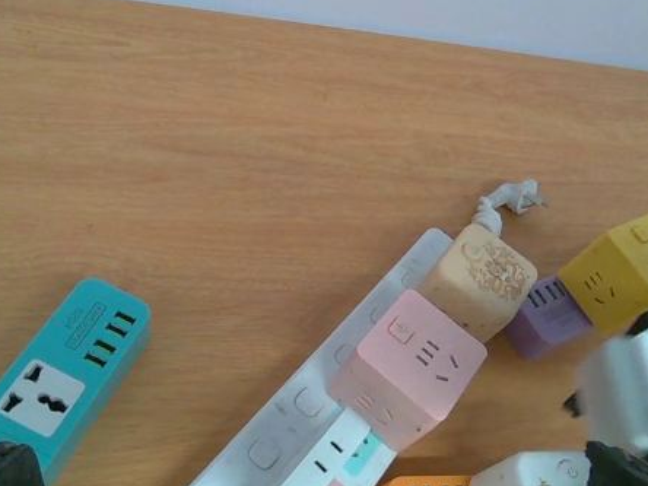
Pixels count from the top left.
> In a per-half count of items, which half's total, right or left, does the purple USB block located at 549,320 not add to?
Left.
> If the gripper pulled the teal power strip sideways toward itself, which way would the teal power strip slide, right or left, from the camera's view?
Right.
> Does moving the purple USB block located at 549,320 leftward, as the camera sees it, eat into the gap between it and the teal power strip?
Yes.
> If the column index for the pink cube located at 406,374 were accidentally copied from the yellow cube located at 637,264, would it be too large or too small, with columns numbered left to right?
Too large.
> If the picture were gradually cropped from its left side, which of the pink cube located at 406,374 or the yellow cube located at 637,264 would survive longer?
The yellow cube.
